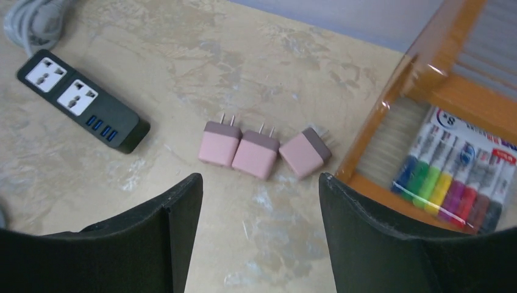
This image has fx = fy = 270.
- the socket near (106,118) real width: 4.8 cm
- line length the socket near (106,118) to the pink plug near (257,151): 17.6 cm
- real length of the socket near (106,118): 16.3 cm
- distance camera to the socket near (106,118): 29.9 cm
